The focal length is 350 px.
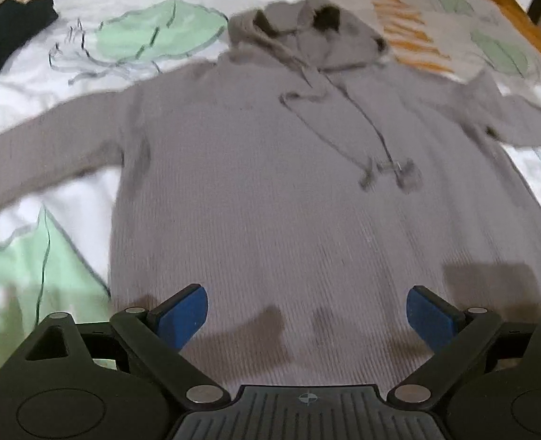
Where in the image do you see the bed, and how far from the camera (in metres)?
(18, 272), 0.228 metres

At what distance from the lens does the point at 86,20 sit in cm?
48.7

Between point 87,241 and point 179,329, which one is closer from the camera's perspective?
point 179,329

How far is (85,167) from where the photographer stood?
28.8 cm

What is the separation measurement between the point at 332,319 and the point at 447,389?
0.18 metres

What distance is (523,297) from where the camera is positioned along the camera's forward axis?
246 millimetres

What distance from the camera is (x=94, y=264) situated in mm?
243

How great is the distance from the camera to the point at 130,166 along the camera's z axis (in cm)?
29.0

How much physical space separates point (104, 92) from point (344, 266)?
0.32m

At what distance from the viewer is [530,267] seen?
0.866ft

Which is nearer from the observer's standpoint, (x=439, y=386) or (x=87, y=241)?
(x=439, y=386)

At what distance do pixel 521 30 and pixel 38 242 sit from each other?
1.02 m

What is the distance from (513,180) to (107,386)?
41.2 centimetres

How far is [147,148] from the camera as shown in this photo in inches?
12.14

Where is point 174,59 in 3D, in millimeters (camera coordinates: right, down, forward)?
(-132, -209, 421)

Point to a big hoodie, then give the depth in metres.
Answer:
(311,187), 0.299 metres

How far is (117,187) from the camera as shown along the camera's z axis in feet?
0.94

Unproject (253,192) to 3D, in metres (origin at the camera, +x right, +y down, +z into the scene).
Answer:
(-0.015, -0.022, 0.291)

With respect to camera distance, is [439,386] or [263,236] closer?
[439,386]
